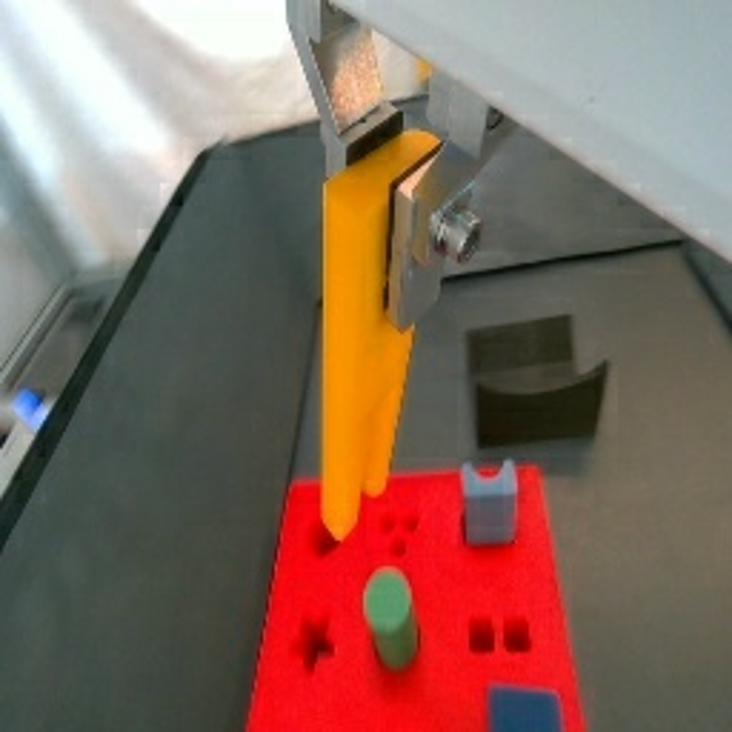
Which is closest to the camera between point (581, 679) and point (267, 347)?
point (581, 679)

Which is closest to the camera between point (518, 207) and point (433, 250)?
point (433, 250)

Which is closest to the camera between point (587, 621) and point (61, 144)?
point (587, 621)

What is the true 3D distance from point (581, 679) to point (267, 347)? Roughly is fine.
16 inches

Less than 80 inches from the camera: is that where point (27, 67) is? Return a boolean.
true

